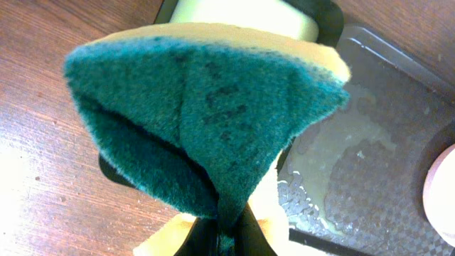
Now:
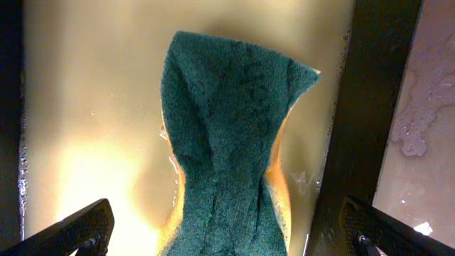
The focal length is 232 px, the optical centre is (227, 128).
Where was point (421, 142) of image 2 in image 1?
[316, 127]
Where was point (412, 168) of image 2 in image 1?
[310, 137]
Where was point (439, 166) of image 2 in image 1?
[320, 139]
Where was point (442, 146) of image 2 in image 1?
[323, 131]
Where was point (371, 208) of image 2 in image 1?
on the gripper
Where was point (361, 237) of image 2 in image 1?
on the gripper
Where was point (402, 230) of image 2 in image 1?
on the gripper
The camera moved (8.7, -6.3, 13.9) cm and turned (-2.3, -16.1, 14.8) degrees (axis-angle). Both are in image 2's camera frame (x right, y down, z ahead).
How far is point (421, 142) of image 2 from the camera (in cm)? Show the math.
Same point in image 1: (316, 127)
Lens distortion: small
With the camera's turn undone = (316, 127) rotated by (2.3, 16.1, -14.8) degrees = (397, 81)
Disparity in y = 81 - 142 = -61 px
Pixels from centre = 81 - 128 = -47 px
Depth = (focal length * move down - pixels from centre * move ahead) / disparity = (232 * (-6.3) - (-47) * 13.9) / (-61) = (-1461.6 - (-653.3)) / (-61) = -808.3 / (-61) = 13.3 cm
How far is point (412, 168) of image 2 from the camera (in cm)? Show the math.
Same point in image 1: (310, 137)
Lens distortion: small
With the camera's turn undone = (310, 137) rotated by (2.3, 16.1, -14.8) degrees = (392, 94)
Disparity in y = 94 - 168 = -74 px
Pixels from centre = 94 - 128 = -34 px
Depth = (focal length * move down - pixels from centre * move ahead) / disparity = (232 * (-6.3) - (-34) * 13.9) / (-74) = (-1461.6 - (-472.6)) / (-74) = -989 / (-74) = 13.4 cm
